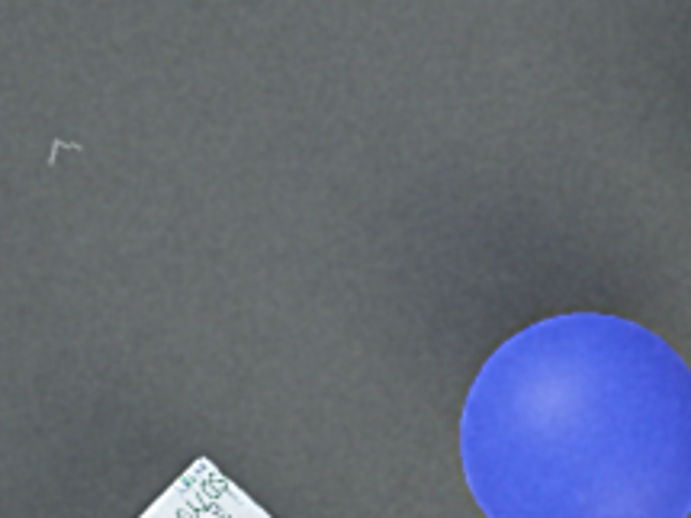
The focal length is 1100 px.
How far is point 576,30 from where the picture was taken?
0.172 m

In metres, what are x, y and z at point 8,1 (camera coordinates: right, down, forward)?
(-0.055, -0.042, 0.200)

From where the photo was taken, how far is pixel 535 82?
0.177 meters

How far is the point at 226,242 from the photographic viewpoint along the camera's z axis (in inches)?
7.93

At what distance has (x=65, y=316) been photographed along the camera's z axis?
21.6cm

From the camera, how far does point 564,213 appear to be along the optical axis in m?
0.181

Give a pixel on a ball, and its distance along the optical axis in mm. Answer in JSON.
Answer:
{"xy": [586, 439], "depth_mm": 151}

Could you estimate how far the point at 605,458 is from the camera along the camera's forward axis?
0.493 ft

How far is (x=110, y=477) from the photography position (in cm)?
22.4

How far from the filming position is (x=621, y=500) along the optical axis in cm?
15.1
